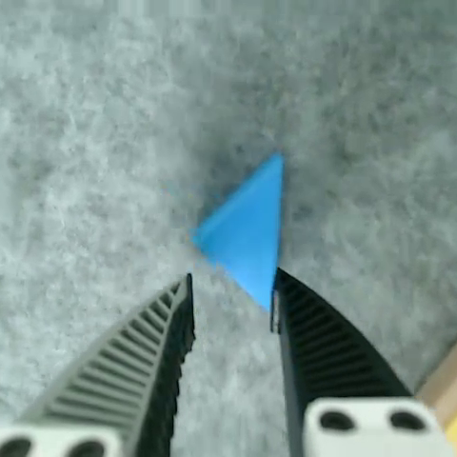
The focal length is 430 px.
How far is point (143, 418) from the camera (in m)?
0.077
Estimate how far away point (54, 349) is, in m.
0.148
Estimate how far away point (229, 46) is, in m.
0.109
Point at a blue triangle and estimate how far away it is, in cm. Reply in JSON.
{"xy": [239, 235], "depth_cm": 12.7}
